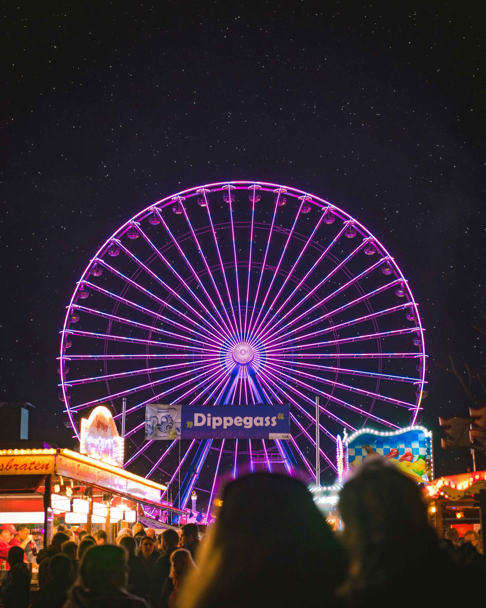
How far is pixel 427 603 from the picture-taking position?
1.51m

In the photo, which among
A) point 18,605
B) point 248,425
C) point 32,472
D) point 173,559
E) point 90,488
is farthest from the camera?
point 248,425

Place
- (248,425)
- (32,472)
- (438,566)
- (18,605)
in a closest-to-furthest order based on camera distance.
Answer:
(438,566), (18,605), (32,472), (248,425)

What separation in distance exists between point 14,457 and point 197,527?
5658mm

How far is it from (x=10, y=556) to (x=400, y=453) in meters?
16.2

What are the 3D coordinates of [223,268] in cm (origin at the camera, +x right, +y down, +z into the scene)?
(-75, -136, 2677)

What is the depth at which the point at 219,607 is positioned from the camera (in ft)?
4.96

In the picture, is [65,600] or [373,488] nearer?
[373,488]

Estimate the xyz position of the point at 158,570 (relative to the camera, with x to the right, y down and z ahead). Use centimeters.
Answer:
(-82, 259, 677)

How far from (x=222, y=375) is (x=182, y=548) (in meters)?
19.1

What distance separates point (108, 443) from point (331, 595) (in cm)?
1691

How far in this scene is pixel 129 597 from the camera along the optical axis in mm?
3623

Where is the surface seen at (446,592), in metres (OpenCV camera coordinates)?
(0.44, 0.63, 1.52)

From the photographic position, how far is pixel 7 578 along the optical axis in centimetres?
750

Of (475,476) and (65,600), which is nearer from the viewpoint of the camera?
(65,600)

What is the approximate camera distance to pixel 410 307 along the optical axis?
86.4ft

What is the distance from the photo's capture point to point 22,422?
79.5 feet

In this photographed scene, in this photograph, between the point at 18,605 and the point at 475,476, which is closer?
the point at 18,605

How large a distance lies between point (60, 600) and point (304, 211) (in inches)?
892

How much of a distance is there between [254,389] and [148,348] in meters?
4.27

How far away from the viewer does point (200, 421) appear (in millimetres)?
24297

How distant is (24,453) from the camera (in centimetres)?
1234

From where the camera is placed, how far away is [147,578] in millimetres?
6930
